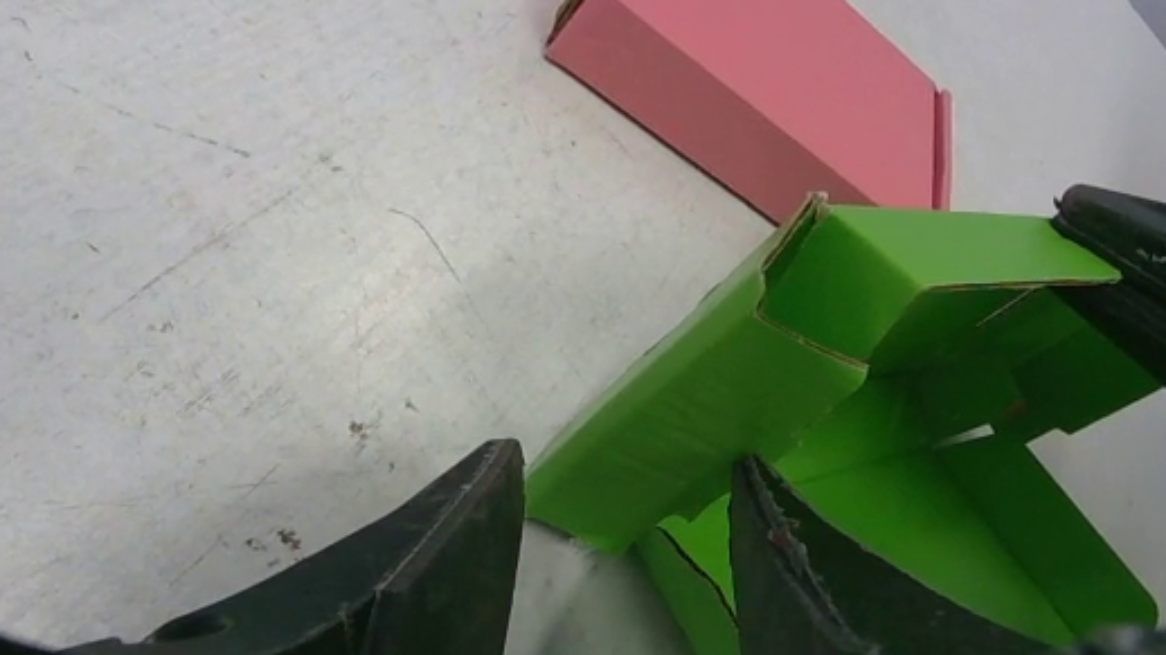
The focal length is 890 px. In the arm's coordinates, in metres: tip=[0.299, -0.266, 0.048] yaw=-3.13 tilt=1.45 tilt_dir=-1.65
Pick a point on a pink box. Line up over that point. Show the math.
Pink box: pixel (694, 19)
Going straight down, the gripper lands at: (578, 493)
Error right in the image ≈ 0.021 m
Error up in the image ≈ 0.135 m
Image right, in the arm's axes = (cos(yaw), sin(yaw)) = (cos(-3.13), sin(-3.13)) = (-1.000, -0.012)
Image up, in the arm's axes = (-sin(yaw), cos(yaw)) = (0.012, -1.000)
Move = error right × image right + error up × image up = 0.021 × (-1.000, -0.012) + 0.135 × (0.012, -1.000) = (-0.019, -0.135) m
Target = tip + move = (0.299, -0.266) + (-0.019, -0.135) = (0.280, -0.401) m
Distance to move = √((-0.019)² + (-0.135)²) = 0.136 m
Lined up to begin with (within 0.02 m)? 0.136 ≥ 0.02, so no
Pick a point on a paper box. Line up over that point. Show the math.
Paper box: pixel (906, 350)
Going straight down, the gripper lands at: (578, 493)
Error right in the image ≈ 0.097 m
Error up in the image ≈ 0.065 m
Image right, in the arm's axes = (cos(yaw), sin(yaw)) = (cos(-3.13), sin(-3.13)) = (-1.000, -0.012)
Image up, in the arm's axes = (-sin(yaw), cos(yaw)) = (0.012, -1.000)
Move = error right × image right + error up × image up = 0.097 × (-1.000, -0.012) + 0.065 × (0.012, -1.000) = (-0.096, -0.066) m
Target = tip + move = (0.299, -0.266) + (-0.096, -0.066) = (0.203, -0.332) m
Distance to move = √((-0.096)² + (-0.066)²) = 0.116 m
Lined up to begin with (within 0.02 m)? 0.116 ≥ 0.02, so no
